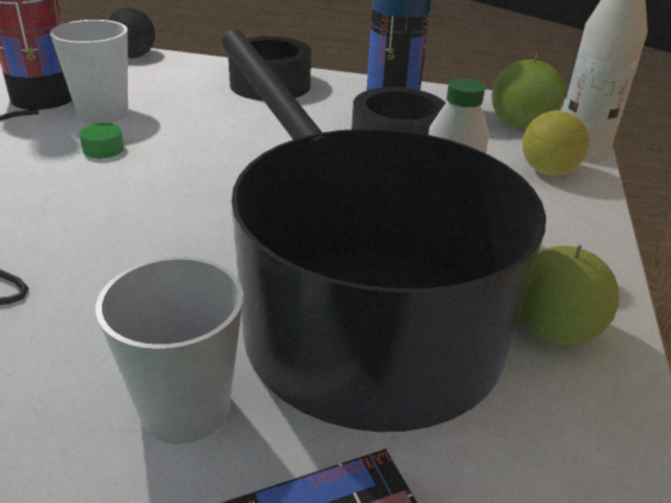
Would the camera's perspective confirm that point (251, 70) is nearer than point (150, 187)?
Yes

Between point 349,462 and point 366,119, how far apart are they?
0.418m

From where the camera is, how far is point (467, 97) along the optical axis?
1.738 ft

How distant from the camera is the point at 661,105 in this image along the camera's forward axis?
2.597m

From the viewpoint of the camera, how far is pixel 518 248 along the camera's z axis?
1.511 feet

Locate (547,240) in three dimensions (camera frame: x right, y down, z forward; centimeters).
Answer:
(19.2, -1.0, 60.1)

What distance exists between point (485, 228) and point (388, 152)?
95 millimetres

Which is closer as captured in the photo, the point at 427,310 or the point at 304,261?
the point at 427,310

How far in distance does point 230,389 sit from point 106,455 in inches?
3.20

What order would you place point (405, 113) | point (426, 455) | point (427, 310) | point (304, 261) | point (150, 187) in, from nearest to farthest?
point (427, 310)
point (426, 455)
point (304, 261)
point (150, 187)
point (405, 113)

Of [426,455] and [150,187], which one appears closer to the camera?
[426,455]

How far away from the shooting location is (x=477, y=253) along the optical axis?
1.693 ft

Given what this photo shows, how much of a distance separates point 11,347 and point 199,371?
183mm

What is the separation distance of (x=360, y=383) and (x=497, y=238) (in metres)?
0.169

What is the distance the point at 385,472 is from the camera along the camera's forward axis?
0.354 m

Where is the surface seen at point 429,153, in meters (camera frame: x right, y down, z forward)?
(0.072, -0.075, 0.508)

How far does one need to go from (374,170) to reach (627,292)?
9.07 inches

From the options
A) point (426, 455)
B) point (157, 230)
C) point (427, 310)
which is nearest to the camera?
point (427, 310)

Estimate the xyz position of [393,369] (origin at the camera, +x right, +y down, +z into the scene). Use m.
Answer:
(0.033, 0.068, 0.382)

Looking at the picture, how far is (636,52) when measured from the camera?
0.666 m

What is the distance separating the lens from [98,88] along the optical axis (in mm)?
729

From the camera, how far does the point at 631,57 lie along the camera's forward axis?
66.5 centimetres

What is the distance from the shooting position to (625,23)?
648 mm
